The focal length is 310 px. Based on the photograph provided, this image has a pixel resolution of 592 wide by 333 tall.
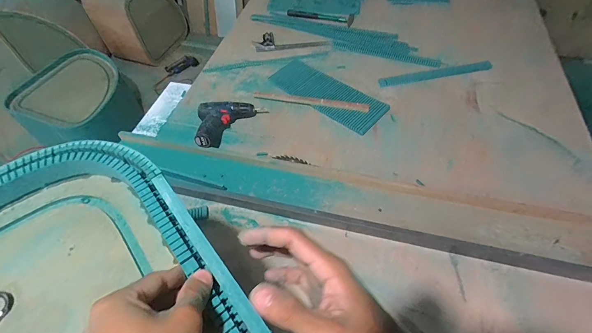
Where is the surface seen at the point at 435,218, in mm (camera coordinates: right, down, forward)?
(312, 116, 694)

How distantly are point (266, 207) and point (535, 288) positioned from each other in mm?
597

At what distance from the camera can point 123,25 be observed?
91.94 inches

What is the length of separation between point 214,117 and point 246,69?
1.047 feet

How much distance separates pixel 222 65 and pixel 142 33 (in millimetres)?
1542

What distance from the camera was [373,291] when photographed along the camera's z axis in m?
0.639

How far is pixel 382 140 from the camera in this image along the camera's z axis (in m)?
0.917

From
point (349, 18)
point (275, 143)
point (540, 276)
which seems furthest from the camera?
point (349, 18)

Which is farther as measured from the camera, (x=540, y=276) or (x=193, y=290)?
(x=540, y=276)

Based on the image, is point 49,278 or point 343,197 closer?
point 49,278

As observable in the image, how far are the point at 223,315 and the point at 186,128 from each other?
2.550 ft

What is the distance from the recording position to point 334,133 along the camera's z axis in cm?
91.6

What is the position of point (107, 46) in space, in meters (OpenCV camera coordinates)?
(-1.452, -0.926, 2.397)

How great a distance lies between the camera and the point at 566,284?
0.628 metres

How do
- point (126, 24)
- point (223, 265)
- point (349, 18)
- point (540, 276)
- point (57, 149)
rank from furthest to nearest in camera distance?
point (126, 24), point (349, 18), point (540, 276), point (57, 149), point (223, 265)

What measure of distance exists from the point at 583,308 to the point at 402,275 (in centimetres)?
35.3

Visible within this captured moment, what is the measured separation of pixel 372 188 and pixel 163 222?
1.800 feet

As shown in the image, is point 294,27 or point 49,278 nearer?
point 49,278

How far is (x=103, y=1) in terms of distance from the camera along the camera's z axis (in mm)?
2232

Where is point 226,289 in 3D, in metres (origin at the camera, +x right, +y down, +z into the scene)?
(-0.061, 0.109, 0.275)

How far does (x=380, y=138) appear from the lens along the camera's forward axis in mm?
928

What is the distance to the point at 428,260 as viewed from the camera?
675 millimetres

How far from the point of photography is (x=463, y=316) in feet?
1.985
